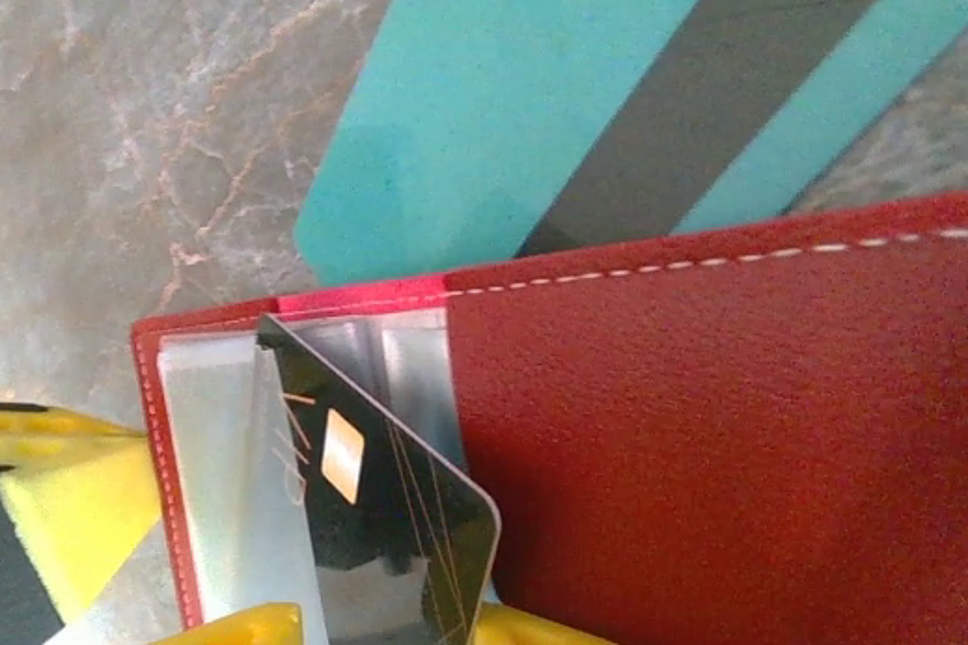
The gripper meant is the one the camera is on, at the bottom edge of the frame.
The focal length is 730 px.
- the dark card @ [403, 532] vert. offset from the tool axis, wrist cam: Up 1.5 centimetres.
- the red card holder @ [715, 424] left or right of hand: Right.
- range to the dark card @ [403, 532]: 8.9 centimetres.
